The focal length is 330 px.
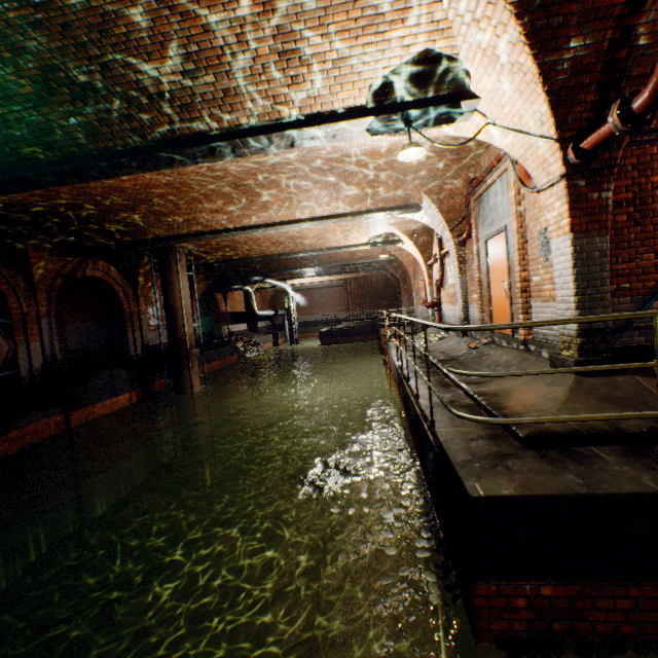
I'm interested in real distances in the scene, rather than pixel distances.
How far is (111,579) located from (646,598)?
11357 mm

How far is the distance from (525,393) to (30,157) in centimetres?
840

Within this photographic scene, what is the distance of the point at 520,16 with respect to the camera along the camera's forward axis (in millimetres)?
3365

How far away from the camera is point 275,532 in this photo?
10430 millimetres

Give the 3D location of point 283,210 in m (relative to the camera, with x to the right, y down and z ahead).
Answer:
(-1.31, -3.41, 9.45)

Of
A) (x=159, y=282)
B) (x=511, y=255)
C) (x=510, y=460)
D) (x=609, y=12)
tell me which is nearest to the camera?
(x=510, y=460)

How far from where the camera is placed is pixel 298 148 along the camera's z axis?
548 cm

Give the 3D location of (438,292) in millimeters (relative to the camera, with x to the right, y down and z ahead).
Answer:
(4389, -1463, 13188)

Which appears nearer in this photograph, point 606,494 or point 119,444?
point 606,494

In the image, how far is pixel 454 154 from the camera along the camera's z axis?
737 cm

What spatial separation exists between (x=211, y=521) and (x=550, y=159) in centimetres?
1315

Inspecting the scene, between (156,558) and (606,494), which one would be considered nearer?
(606,494)

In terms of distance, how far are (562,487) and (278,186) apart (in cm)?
800

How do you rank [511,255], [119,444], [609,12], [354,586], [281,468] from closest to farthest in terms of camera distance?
[609,12] < [511,255] < [354,586] < [119,444] < [281,468]

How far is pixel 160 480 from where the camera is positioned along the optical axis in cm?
1312

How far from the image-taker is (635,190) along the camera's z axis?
171 inches

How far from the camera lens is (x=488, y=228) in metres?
7.33

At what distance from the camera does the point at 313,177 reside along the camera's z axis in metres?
7.86

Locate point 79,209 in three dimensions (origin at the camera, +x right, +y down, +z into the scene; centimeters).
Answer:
(-641, -308, 846)

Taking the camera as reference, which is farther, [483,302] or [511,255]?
[483,302]

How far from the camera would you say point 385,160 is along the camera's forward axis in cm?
734

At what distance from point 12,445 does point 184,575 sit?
5.66 m

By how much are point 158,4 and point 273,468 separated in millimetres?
15233
